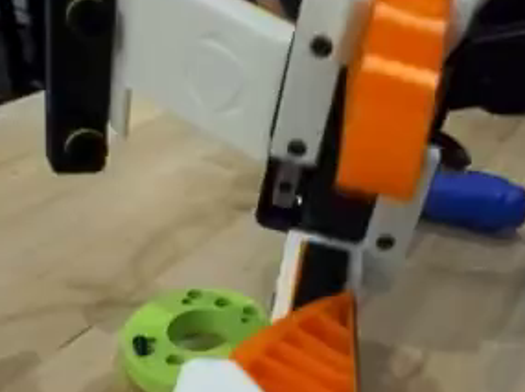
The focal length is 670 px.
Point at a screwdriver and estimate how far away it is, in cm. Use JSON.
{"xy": [472, 203], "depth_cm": 54.7}
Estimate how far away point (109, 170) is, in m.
0.60
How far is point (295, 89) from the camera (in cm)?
25.4
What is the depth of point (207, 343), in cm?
41.7
